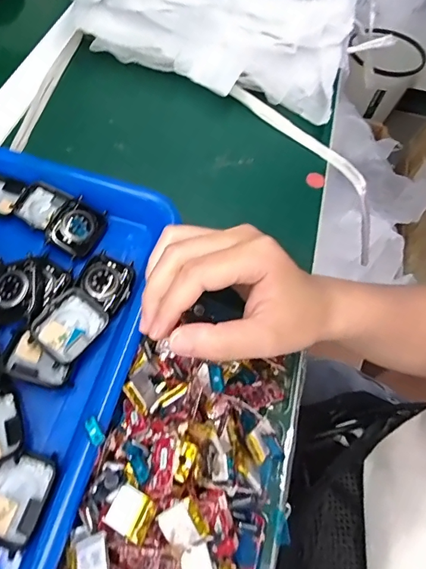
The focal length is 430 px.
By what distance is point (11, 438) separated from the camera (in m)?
0.241

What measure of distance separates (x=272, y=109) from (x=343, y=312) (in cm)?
22.5

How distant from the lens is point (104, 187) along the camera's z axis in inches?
12.36

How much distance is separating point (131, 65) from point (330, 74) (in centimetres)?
20.1

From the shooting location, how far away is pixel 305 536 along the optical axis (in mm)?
362

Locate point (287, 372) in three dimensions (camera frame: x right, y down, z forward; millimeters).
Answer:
(48, 56, 305)

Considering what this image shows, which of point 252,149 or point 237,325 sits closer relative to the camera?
point 237,325

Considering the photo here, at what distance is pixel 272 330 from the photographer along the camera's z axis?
0.245 m

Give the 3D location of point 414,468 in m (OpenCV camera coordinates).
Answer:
(0.120, 0.108, 0.298)

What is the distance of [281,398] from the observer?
0.294 metres

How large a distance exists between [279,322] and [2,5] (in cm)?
104.7

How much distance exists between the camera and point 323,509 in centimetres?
36.5

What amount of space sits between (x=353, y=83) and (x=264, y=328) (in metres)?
1.092

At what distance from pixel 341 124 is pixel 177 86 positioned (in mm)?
631

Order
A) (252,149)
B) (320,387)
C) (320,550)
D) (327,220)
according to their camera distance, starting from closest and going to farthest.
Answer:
(320,550), (252,149), (320,387), (327,220)

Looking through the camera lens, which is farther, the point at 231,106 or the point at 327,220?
the point at 327,220

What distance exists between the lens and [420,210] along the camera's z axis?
2.665 feet

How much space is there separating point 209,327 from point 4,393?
0.432 ft

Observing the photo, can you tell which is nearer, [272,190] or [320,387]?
[272,190]

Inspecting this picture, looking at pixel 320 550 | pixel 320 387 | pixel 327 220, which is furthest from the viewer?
pixel 327 220

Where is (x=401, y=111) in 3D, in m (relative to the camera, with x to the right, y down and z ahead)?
(0.568, -0.530, 1.309)

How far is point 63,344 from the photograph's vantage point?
0.876 ft

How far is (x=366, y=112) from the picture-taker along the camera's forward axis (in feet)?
3.880
